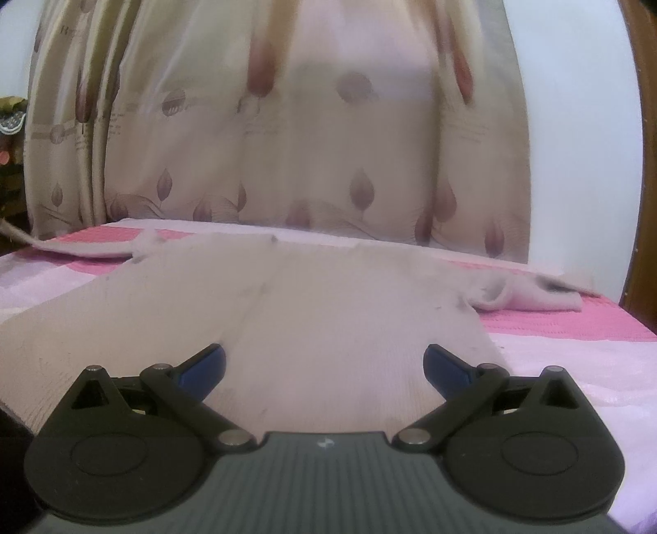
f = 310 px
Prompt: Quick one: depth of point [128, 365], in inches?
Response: 6.6

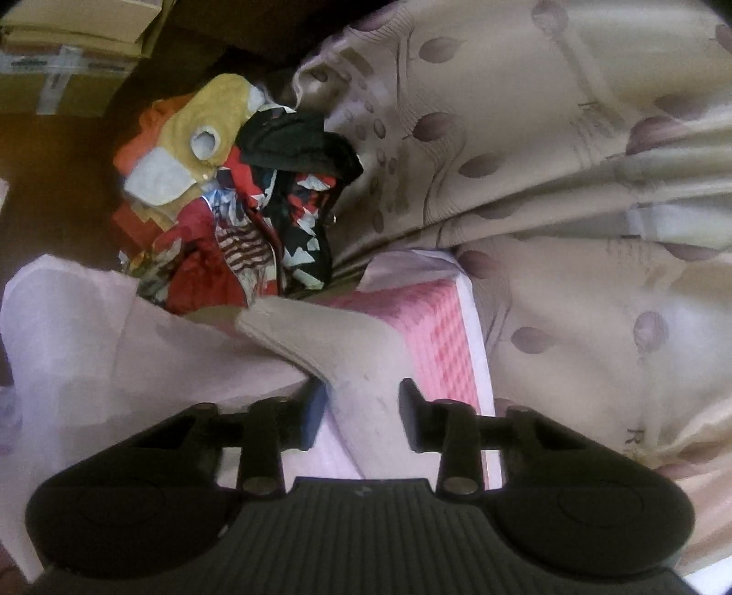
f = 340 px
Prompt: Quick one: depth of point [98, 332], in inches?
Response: 5.1

